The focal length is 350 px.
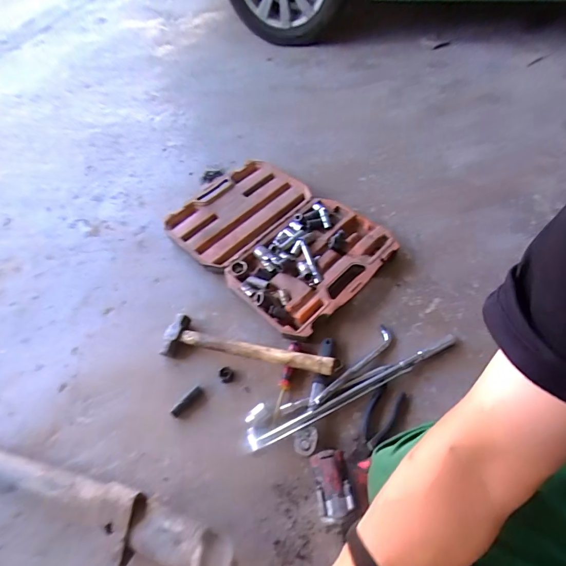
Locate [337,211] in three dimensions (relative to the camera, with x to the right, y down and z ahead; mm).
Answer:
(150, -197, 965)

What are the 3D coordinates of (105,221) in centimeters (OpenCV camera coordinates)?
(-54.9, -19.1, 107.2)

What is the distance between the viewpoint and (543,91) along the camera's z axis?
52.02 inches

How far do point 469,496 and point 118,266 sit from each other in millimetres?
954

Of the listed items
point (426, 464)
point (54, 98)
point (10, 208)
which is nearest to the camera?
point (426, 464)

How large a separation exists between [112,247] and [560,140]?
1.449 metres

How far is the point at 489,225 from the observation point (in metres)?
0.946

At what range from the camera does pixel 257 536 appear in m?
0.604

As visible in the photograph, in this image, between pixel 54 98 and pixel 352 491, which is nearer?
pixel 352 491

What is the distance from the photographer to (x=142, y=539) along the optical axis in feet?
1.824

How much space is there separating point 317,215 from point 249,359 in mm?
431

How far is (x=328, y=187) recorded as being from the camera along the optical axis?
109.0 centimetres

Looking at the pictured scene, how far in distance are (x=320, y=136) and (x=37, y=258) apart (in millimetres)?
1017

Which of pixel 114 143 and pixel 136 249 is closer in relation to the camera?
pixel 136 249

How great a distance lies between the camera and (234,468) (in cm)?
67.2

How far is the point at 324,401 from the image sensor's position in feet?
2.246

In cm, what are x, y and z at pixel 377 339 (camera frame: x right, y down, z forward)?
(21.8, 13.0, 79.9)

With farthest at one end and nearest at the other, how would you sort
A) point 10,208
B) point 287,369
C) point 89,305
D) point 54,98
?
point 54,98
point 10,208
point 89,305
point 287,369

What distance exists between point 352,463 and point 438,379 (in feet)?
0.841

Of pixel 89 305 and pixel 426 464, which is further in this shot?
pixel 89 305

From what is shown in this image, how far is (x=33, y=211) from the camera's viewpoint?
1.139 meters

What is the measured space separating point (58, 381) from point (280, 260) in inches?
23.02

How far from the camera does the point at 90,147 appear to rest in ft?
4.227
